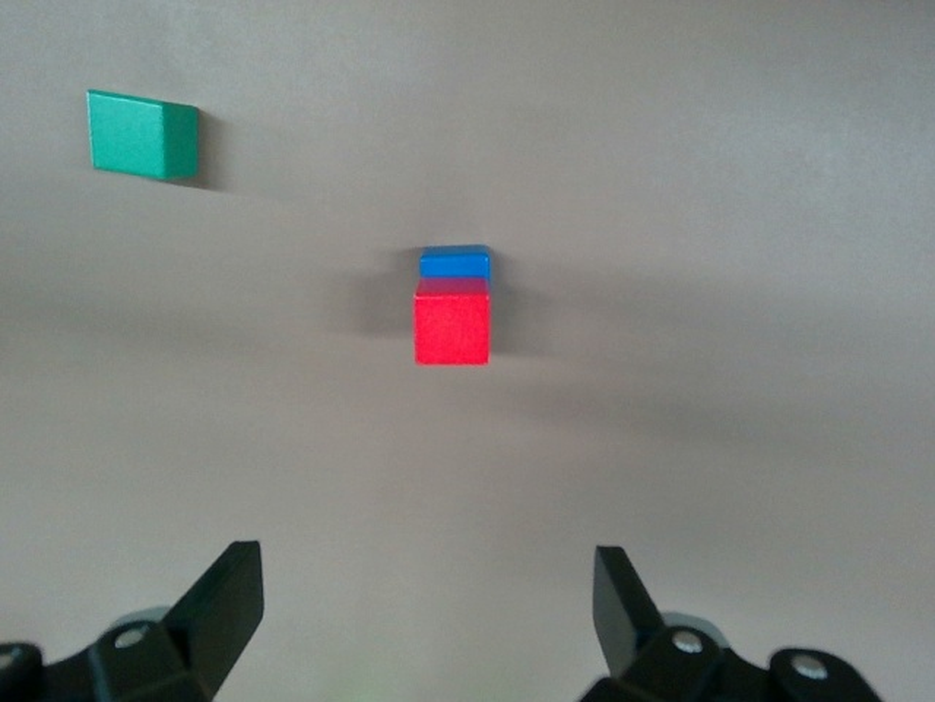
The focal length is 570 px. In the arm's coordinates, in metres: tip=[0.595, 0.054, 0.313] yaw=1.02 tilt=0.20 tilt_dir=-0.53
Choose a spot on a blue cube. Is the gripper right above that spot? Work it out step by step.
Blue cube: pixel (443, 262)
Where the gripper would land: (448, 344)
Gap right in the picture ≈ -0.004 m
Gap up in the picture ≈ 0.045 m
Picture right, in the arm's axes = (cos(yaw), sin(yaw)) = (cos(1.02), sin(1.02)) = (0.523, 0.852)
Picture up, in the arm's axes = (-sin(yaw), cos(yaw)) = (-0.852, 0.523)
Move = gap right · picture right + gap up · picture up = -0.004 · (0.523, 0.852) + 0.045 · (-0.852, 0.523) = (-0.040, 0.020) m
Goal = tip + move = (0.595, 0.054) + (-0.040, 0.020) = (0.555, 0.074) m
Distance to move = √((-0.040)² + 0.020²) = 0.045 m
Lined up (within 0.02 m)? 0.045 ≥ 0.02, so no
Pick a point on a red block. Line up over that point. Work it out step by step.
Red block: pixel (449, 306)
Where the gripper would land: (448, 344)
Gap right in the picture ≈ 0.001 m
Gap up in the picture ≈ 0.025 m
Picture right, in the arm's axes = (cos(yaw), sin(yaw)) = (cos(1.02), sin(1.02)) = (0.523, 0.852)
Picture up, in the arm's axes = (-sin(yaw), cos(yaw)) = (-0.852, 0.523)
Move = gap right · picture right + gap up · picture up = 0.001 · (0.523, 0.852) + 0.025 · (-0.852, 0.523) = (-0.021, 0.014) m
Goal = tip + move = (0.595, 0.054) + (-0.021, 0.014) = (0.574, 0.068) m
Distance to move = √((-0.021)² + 0.014²) = 0.025 m
Lined up before the move (within 0.02 m)? 0.025 ≥ 0.02, so no
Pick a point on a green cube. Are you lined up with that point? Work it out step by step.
Green cube: pixel (140, 135)
Where the gripper would land: (448, 344)
Gap right in the picture ≈ -0.199 m
Gap up in the picture ≈ 0.133 m
Picture right, in the arm's axes = (cos(yaw), sin(yaw)) = (cos(1.02), sin(1.02)) = (0.523, 0.852)
Picture up, in the arm's axes = (-sin(yaw), cos(yaw)) = (-0.852, 0.523)
Move = gap right · picture right + gap up · picture up = -0.199 · (0.523, 0.852) + 0.133 · (-0.852, 0.523) = (-0.217, -0.100) m
Goal = tip + move = (0.595, 0.054) + (-0.217, -0.100) = (0.378, -0.046) m
Distance to move = √((-0.217)² + (-0.100)²) = 0.239 m
Lined up (within 0.02 m)? 0.239 ≥ 0.02, so no
